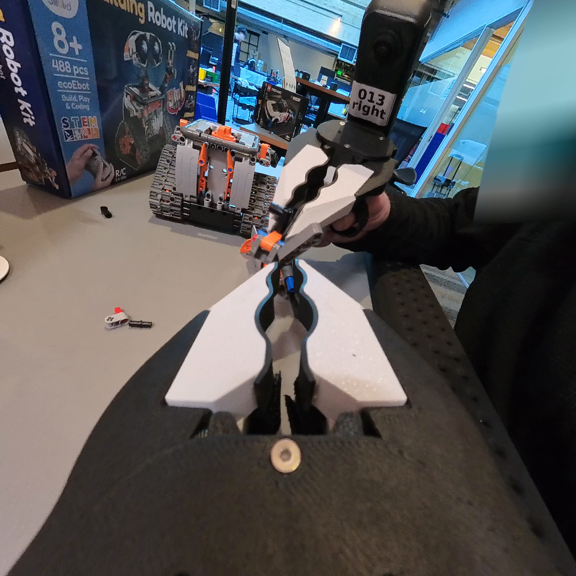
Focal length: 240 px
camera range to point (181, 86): 0.42 meters
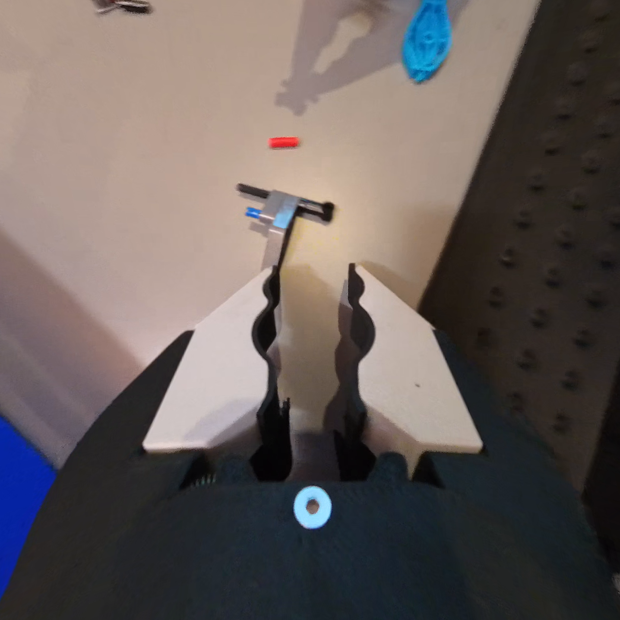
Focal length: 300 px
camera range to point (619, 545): 0.22 meters
